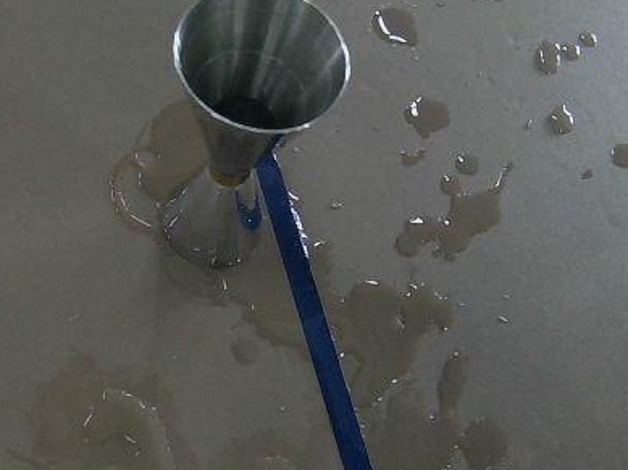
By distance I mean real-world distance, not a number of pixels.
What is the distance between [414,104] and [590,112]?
0.296ft

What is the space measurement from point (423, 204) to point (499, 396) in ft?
0.28

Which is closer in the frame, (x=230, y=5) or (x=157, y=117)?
(x=230, y=5)

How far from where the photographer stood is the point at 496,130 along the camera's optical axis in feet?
1.16

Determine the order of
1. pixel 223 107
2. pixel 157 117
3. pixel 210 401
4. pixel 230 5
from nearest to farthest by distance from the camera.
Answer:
pixel 230 5 < pixel 223 107 < pixel 210 401 < pixel 157 117

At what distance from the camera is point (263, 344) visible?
292 millimetres

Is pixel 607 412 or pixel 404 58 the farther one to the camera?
pixel 404 58

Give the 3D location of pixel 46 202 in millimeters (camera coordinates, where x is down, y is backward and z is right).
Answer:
(-13, -291, -106)

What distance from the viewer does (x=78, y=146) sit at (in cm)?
30.2

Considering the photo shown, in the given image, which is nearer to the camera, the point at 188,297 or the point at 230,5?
the point at 230,5

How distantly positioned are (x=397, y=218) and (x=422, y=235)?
0.01 m

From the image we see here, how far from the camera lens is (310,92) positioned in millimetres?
222

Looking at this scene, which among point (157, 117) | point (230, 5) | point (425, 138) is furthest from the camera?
point (425, 138)

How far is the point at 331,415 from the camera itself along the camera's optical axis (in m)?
0.29

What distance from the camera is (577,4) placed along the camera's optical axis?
395mm

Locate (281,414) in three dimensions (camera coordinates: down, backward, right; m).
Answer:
(0.068, -0.284, -0.012)

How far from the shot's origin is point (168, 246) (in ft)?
0.97

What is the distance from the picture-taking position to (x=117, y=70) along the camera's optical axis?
31.9 centimetres

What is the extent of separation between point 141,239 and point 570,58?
232mm

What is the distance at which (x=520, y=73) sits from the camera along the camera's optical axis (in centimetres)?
37.0

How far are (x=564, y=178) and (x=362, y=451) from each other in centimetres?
16.0

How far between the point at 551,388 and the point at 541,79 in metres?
0.15

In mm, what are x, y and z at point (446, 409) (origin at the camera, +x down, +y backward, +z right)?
(69, -300, 52)
